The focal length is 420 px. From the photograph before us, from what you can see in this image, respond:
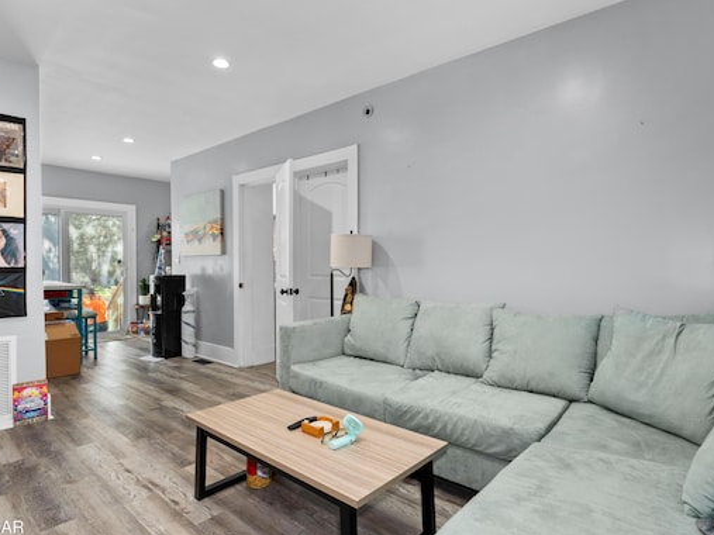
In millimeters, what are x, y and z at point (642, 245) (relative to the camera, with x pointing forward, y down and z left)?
(2261, -121, -1550)

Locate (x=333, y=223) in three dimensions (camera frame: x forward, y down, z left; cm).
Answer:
(400, -43, 23)

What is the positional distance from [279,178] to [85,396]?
2540 millimetres

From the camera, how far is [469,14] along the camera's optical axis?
94.7 inches

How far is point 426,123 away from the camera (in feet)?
10.2

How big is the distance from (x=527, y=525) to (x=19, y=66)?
160 inches

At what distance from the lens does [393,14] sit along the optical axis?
94.6 inches

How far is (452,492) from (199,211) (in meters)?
4.34

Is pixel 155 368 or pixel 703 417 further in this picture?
pixel 155 368

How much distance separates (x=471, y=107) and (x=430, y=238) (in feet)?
3.13

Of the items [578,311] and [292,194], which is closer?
[578,311]

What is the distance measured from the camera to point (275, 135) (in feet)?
14.1

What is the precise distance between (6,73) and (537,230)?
382 cm

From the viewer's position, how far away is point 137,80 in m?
3.28

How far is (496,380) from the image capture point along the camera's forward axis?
2306mm

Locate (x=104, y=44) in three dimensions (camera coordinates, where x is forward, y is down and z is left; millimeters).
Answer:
(2720, -1464, 1648)

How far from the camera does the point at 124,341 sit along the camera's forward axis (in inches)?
245

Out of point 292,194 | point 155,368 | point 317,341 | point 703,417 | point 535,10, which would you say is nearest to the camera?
point 703,417

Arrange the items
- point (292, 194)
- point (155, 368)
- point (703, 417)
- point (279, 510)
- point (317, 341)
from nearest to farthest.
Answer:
point (703, 417) < point (279, 510) < point (317, 341) < point (292, 194) < point (155, 368)

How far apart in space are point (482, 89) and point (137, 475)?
10.3ft

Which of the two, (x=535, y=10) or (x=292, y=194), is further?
(x=292, y=194)

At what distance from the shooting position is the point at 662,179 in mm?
2186

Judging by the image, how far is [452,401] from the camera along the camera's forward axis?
2107mm
